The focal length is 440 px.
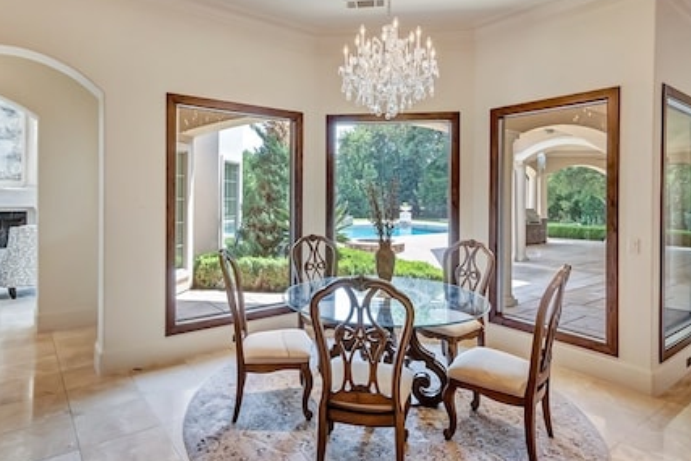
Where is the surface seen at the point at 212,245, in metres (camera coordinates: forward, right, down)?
(4.97, -1.51, 0.15)

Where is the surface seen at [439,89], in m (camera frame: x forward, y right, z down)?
(4.64, 0.99, -1.52)

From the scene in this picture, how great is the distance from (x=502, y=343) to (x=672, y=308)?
57.7 inches

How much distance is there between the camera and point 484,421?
3112mm

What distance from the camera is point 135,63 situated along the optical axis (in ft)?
11.8

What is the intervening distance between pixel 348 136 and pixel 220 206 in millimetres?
1645

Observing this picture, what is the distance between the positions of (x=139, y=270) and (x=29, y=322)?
2.30 metres

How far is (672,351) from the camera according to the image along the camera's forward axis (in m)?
3.84

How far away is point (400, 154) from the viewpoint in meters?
4.92

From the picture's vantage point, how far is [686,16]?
376 centimetres

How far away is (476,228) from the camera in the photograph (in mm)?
4662

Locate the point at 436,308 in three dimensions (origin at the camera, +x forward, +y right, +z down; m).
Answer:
(3.03, 0.60, 0.50)

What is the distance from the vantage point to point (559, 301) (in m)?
2.67

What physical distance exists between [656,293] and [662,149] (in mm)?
1126

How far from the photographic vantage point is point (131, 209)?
12.2 feet

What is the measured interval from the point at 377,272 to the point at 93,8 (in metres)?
3.11

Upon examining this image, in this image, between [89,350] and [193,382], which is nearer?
[193,382]

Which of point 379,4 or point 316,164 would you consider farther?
point 316,164

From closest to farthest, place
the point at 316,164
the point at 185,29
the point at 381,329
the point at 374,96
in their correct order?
the point at 381,329 < the point at 374,96 < the point at 185,29 < the point at 316,164

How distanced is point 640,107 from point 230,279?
3.37m

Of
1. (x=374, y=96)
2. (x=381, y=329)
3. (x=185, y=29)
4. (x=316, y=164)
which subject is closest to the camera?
(x=381, y=329)

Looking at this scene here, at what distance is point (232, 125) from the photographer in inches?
178

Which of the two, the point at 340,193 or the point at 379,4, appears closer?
the point at 379,4
